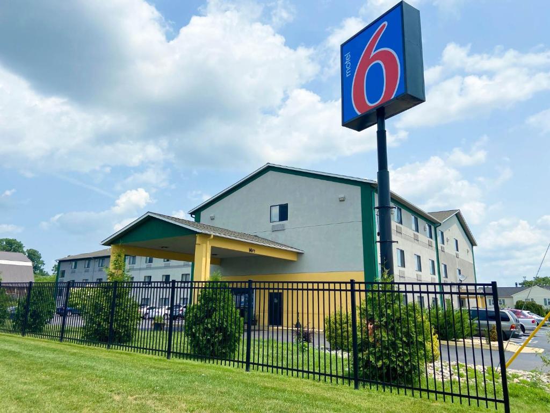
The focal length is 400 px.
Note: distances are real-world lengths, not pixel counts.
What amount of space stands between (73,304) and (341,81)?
41.7 ft

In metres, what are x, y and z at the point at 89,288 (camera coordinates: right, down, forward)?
(-6.29, 2.77, 13.41)

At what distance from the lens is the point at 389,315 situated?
27.6ft

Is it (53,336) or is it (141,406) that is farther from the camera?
(53,336)

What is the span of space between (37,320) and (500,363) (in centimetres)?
1637

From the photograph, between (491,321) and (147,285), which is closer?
(147,285)

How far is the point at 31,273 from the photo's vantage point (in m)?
73.0

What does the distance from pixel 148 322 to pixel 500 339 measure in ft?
33.3

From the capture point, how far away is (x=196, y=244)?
56.7 ft

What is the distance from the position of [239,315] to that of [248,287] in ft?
6.07

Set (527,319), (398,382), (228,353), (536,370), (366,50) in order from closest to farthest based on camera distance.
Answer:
(398,382) → (536,370) → (228,353) → (366,50) → (527,319)

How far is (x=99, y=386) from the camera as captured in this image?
7.00m

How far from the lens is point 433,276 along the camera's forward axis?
31.2 metres

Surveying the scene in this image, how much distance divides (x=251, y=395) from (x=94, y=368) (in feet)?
12.7

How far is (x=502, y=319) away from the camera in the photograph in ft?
66.9

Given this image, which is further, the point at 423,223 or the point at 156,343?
the point at 423,223

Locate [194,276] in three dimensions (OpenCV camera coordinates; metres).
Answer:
(-3.40, 2.97, 16.78)

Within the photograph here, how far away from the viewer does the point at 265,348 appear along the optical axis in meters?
13.2

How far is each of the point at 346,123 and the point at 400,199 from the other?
12.2 metres

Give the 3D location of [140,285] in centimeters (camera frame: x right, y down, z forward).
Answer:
(-393, 232, 1158)

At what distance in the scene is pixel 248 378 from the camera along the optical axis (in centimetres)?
804

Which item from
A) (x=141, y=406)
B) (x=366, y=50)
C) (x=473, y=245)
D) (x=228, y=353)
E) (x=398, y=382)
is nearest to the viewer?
(x=141, y=406)

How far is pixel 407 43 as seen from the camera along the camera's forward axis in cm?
1270
